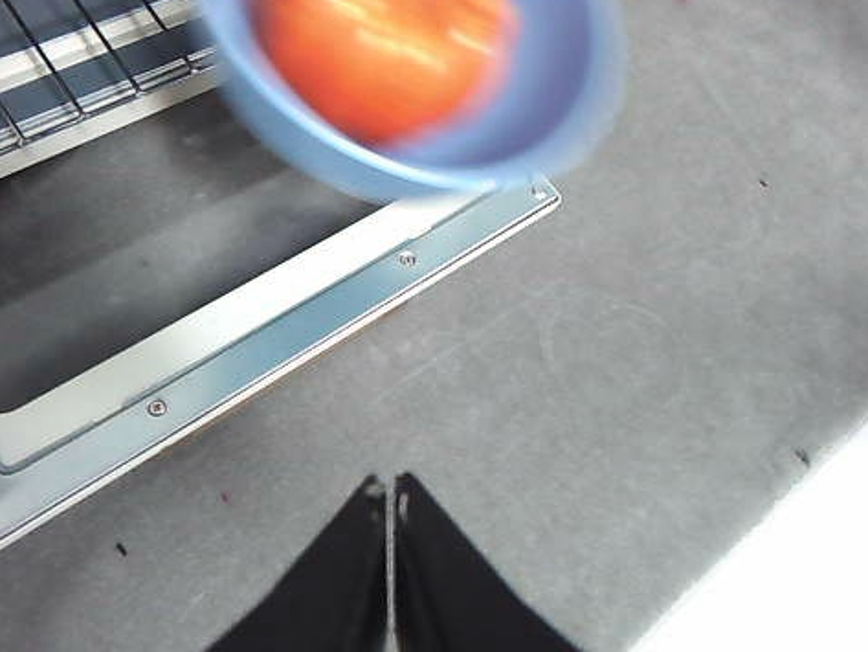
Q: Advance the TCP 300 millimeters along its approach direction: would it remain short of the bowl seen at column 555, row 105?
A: No
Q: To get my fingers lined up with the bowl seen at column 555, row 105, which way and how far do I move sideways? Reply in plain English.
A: The sideways correction needed to align the end effector with the bowl seen at column 555, row 105 is 5.4 centimeters to the right.
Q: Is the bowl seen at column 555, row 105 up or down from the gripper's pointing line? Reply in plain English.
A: To aim directly at the bowl seen at column 555, row 105, the end effector must shift, in its own frame, up.
